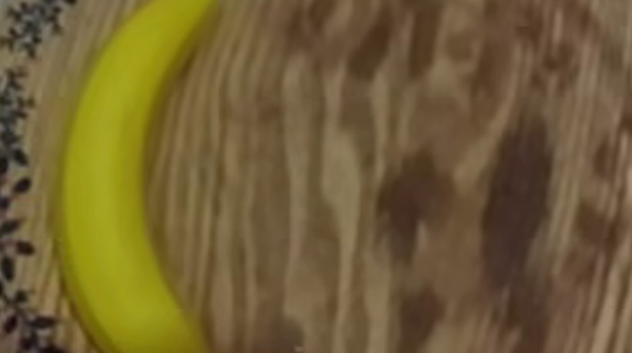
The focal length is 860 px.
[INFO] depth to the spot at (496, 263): 32 cm
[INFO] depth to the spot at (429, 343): 32 cm
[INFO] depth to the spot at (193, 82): 33 cm
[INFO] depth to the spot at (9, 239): 31 cm
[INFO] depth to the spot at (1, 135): 32 cm
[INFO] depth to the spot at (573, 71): 33 cm
